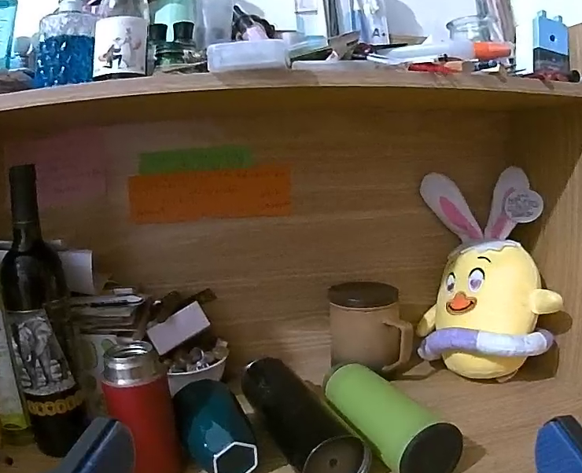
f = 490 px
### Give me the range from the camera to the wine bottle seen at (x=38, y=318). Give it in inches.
16.3

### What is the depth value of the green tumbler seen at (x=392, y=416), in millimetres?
400

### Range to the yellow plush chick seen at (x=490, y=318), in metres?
0.531

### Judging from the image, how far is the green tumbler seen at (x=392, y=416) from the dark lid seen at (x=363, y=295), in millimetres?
215

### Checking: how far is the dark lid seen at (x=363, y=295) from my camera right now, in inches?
23.5

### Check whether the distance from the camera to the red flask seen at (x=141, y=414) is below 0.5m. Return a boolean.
True

